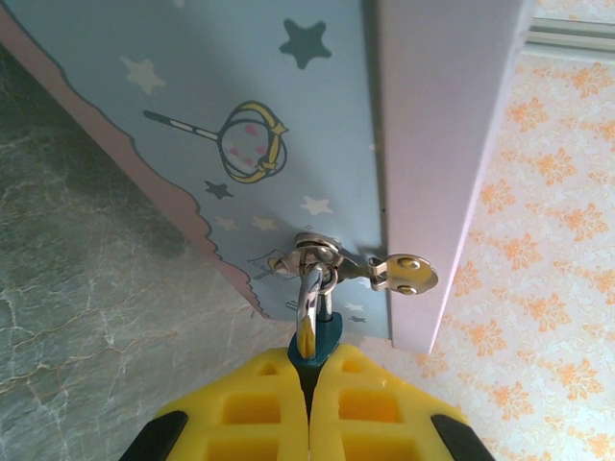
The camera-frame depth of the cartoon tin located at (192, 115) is 6.4 cm.
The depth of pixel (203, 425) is 6.0 cm.
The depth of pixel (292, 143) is 6.5 cm.
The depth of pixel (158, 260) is 15.6 cm.
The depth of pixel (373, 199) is 7.1 cm.
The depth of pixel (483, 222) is 60.6 cm.
